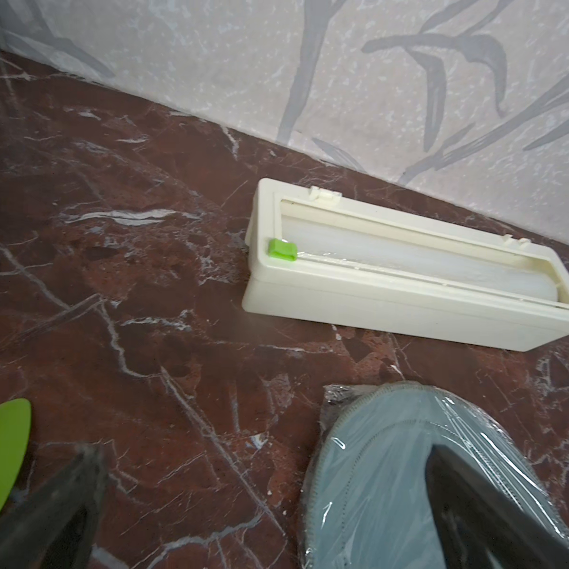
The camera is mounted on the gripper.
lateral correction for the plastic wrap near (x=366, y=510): right
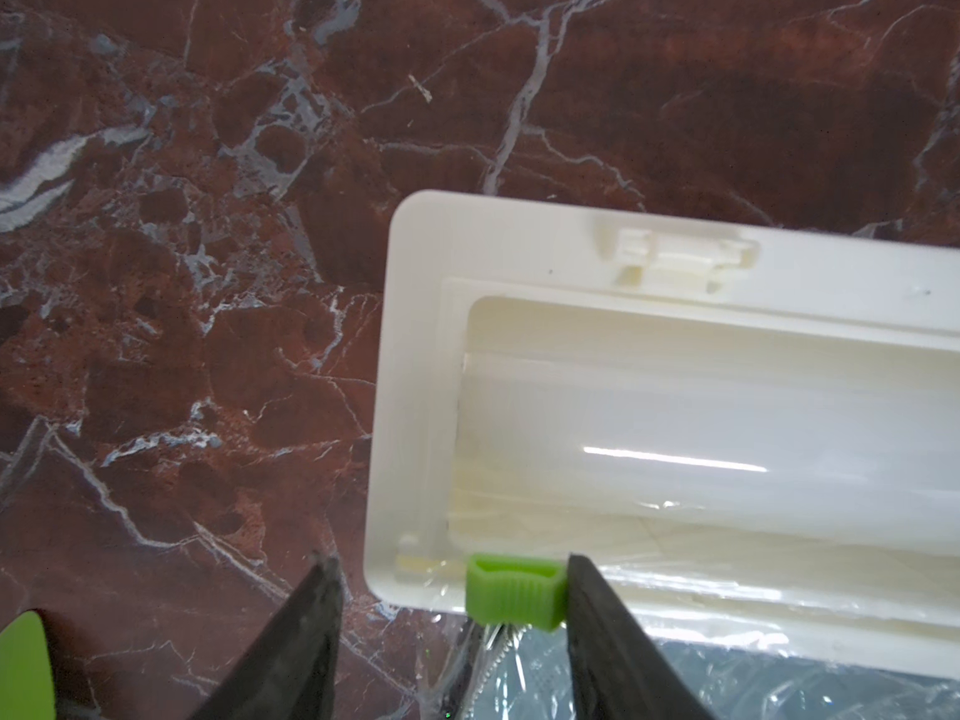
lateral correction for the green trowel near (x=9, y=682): left
